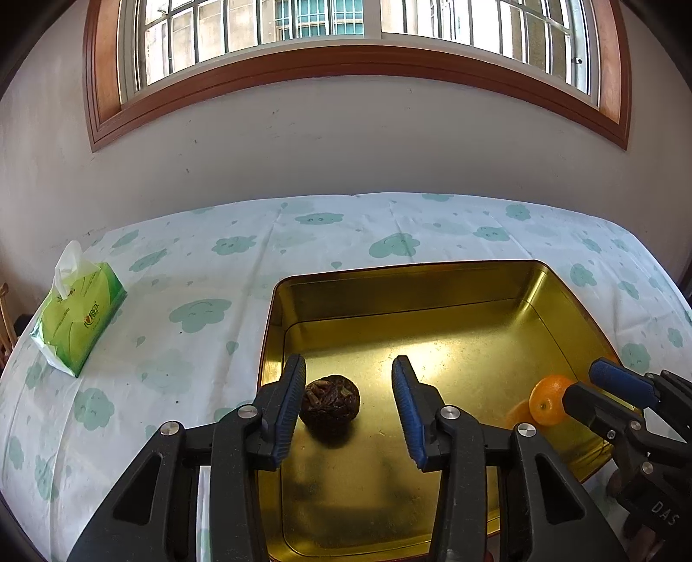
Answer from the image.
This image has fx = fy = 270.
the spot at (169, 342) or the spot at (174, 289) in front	The spot at (169, 342)
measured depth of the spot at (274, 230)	0.352 meters
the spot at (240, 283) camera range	0.266 meters
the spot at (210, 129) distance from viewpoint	0.441 meters
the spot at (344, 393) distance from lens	0.147 meters
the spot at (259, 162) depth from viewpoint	0.501 meters
